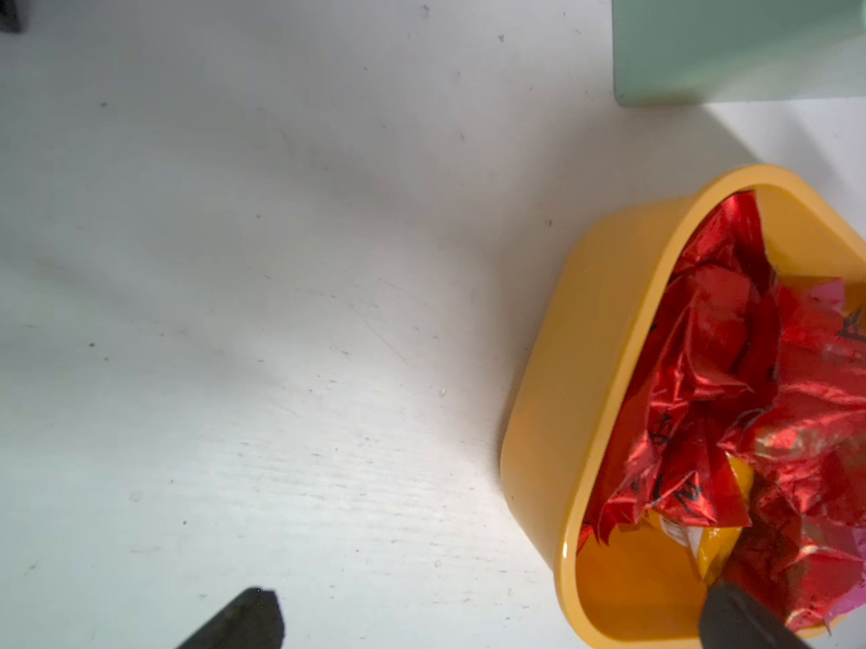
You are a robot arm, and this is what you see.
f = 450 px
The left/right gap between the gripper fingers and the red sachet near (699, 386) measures 5.9 centimetres right.
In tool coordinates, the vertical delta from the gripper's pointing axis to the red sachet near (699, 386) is 2.2 centimetres up.
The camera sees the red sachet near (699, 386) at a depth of 12.8 centimetres.
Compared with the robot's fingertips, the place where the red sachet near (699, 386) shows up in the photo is higher.
